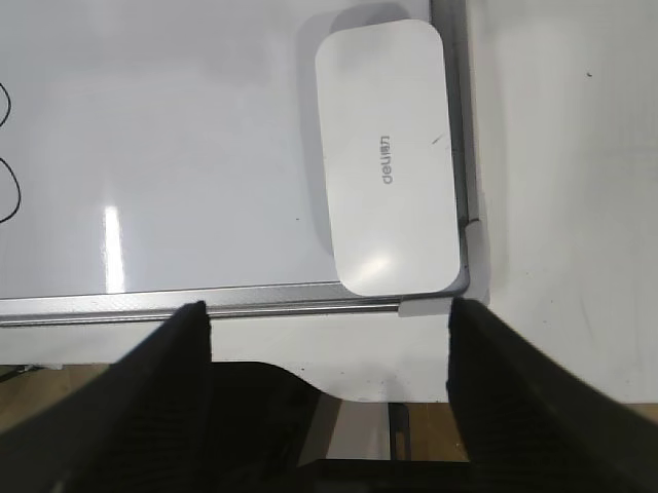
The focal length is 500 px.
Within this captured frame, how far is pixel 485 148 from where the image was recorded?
0.279 m

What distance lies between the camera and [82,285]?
314 mm

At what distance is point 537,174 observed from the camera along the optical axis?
276 millimetres

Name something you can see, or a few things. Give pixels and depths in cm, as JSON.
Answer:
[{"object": "whole eraser", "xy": [387, 153], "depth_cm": 24.8}]

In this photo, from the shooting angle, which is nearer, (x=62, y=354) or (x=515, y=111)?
(x=515, y=111)

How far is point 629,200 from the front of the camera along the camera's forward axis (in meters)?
0.271

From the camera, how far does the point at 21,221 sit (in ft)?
1.038

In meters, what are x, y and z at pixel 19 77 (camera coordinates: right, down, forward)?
(-0.189, -0.091, 0.308)

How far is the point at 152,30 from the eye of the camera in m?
0.292

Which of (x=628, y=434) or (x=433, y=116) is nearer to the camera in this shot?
(x=628, y=434)

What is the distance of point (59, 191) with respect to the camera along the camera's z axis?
0.311 m

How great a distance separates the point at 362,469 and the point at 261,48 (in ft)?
0.844

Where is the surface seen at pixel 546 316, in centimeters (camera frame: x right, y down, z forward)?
(12.0, 5.0, 28.4)

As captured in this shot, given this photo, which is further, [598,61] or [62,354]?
[62,354]

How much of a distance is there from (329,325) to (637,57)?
8.66 inches

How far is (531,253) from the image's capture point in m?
0.281

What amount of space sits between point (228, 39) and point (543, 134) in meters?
0.181

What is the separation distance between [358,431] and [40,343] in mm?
209
